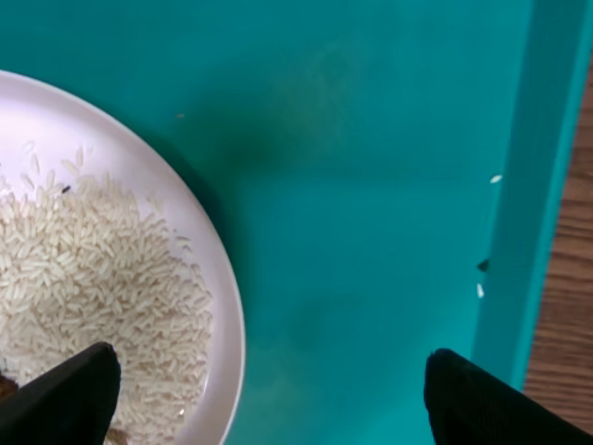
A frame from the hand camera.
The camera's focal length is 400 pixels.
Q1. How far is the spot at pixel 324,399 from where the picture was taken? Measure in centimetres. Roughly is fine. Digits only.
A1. 17

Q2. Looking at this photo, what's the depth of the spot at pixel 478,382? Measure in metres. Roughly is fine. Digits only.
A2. 0.08

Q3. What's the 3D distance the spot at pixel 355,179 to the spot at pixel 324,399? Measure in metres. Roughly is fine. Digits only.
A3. 0.09

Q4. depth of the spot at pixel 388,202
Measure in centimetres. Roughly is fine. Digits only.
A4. 16

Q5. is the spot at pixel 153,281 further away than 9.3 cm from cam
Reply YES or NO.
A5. YES

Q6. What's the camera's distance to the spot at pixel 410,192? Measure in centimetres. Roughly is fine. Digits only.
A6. 16

